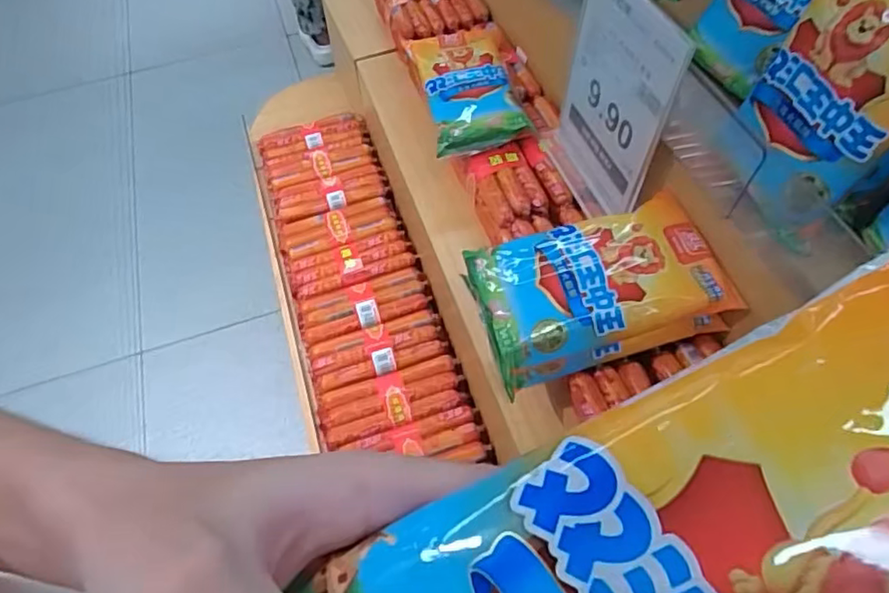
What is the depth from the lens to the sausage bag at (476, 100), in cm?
73.9
